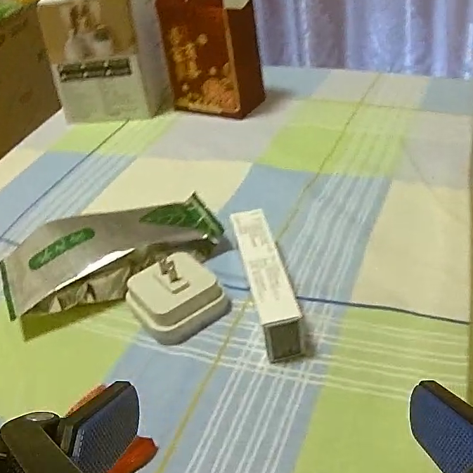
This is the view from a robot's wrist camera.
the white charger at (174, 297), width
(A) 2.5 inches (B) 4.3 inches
(A) 2.5 inches
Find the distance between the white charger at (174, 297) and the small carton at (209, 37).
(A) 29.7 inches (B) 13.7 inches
(B) 13.7 inches
